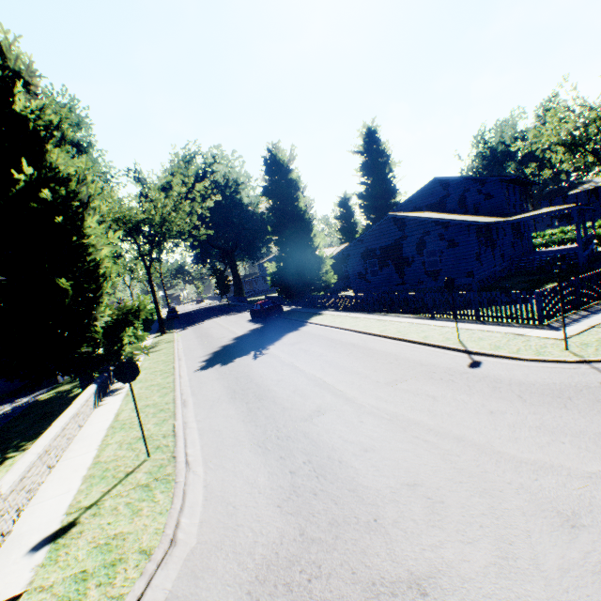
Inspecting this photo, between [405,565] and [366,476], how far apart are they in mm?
1575

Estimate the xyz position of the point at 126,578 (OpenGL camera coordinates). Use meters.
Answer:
(-2.30, -3.68, -3.97)

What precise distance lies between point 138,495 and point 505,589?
581cm

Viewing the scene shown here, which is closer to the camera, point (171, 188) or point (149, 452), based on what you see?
point (149, 452)

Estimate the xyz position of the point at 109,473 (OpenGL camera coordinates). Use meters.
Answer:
(-4.20, -3.81, -6.61)

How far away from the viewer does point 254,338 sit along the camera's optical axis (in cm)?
1947

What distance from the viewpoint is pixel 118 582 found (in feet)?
12.9

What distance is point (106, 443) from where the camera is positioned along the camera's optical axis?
8.13 metres

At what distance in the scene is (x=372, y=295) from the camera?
1975cm

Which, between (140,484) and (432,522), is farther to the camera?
(140,484)

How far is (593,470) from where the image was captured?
4.30 m

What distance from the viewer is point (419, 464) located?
512 centimetres

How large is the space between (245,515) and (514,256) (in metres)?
31.6

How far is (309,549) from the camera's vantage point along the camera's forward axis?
395 cm

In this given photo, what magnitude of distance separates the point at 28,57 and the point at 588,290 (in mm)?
24986

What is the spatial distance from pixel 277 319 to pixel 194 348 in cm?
801

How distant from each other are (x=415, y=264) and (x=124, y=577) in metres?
22.8

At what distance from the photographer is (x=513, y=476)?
14.7 ft

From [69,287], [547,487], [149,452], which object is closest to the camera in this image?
[547,487]

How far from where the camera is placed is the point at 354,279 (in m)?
27.2

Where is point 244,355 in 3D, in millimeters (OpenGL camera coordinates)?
(-2872, -2824, -15445)

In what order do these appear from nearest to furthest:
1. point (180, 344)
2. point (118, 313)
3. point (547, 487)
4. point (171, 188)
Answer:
point (547, 487) → point (118, 313) → point (180, 344) → point (171, 188)
